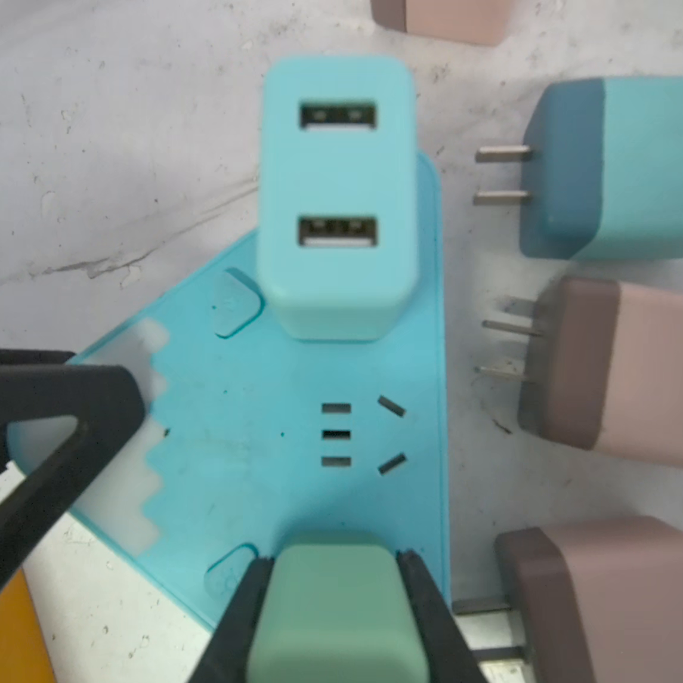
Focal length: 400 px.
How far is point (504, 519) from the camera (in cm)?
12.6
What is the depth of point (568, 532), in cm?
11.0
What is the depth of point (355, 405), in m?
0.103
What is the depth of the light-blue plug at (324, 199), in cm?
6.6
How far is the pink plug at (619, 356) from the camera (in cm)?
9.3
